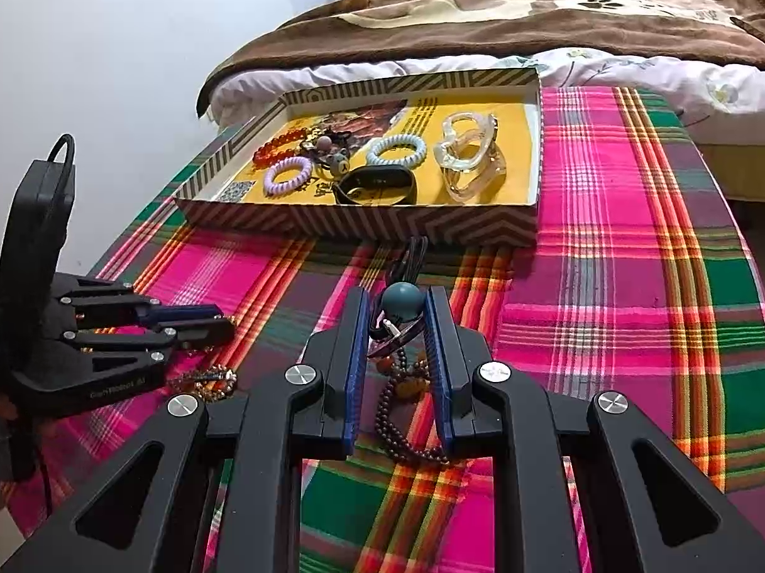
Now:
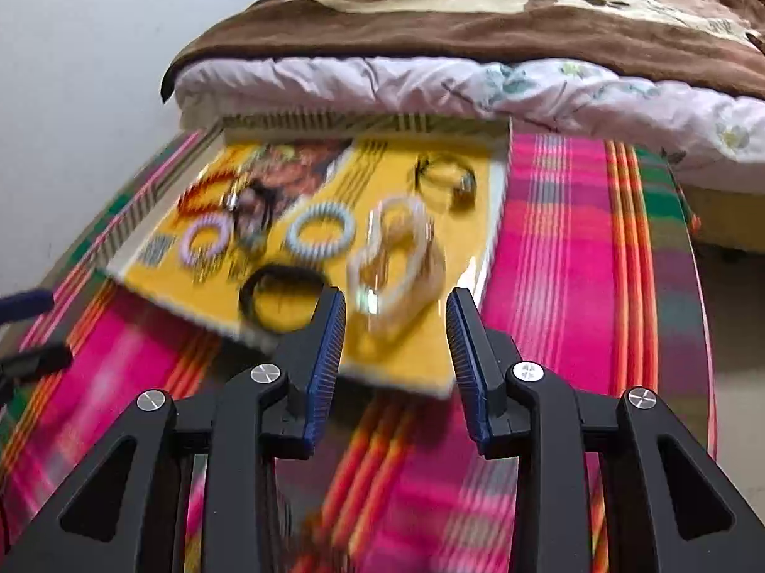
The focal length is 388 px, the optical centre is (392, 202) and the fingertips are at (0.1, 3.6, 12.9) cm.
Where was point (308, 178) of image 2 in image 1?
[374, 126]
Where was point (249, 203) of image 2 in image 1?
[326, 143]
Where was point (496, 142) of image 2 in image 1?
[527, 90]
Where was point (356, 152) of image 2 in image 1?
[411, 108]
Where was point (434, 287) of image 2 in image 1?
[500, 171]
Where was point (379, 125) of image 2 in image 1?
[430, 85]
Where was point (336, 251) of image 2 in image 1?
[414, 160]
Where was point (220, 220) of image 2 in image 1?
[301, 158]
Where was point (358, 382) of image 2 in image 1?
[449, 243]
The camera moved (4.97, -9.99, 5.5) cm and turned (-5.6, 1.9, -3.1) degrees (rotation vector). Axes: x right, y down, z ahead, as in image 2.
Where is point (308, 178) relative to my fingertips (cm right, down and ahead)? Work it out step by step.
Same point in image 1: (374, 126)
Lens distortion: small
Without the rotation = (374, 126) rotated by (5.6, -1.9, 3.1) degrees = (366, 84)
Shift in y = 84 - 178 = -94 px
Pixels from centre = 84 - 202 = -118 px
Depth = (focal length * move down - pixels from centre * move ahead) / shift = (388 * (-9.99) - (-118) * 5.5) / (-94) = (-3876.12 - (-649)) / (-94) = -3227.12 / (-94) = 34.3 cm
Right of the camera: about -7.6 cm
Down from the camera: about -2.1 cm
From the fingertips = (right, down, depth) - fingertips = (-7.6, -2.1, 34.3) - (0.1, 3.6, 12.9) = (-7.7, -5.7, 21.4) cm
Between the fingers? no
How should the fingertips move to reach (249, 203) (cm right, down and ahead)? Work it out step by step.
Same point in image 1: (326, 143)
Lens distortion: small
Without the rotation = (326, 143) rotated by (5.6, -1.9, 3.1) degrees = (316, 99)
Shift in y = 99 - 203 = -104 px
Pixels from centre = 99 - 202 = -103 px
Depth = (focal length * move down - pixels from centre * move ahead) / shift = (388 * (-9.99) - (-103) * 5.5) / (-104) = (-3876.12 - (-566.5)) / (-104) = -3309.62 / (-104) = 31.8 cm
Right of the camera: about -12.3 cm
Down from the camera: about 0.1 cm
From the fingertips = (right, down, depth) - fingertips = (-12.3, 0.1, 31.8) - (0.1, 3.6, 12.9) = (-12.4, -3.5, 18.9) cm
Between the fingers? no
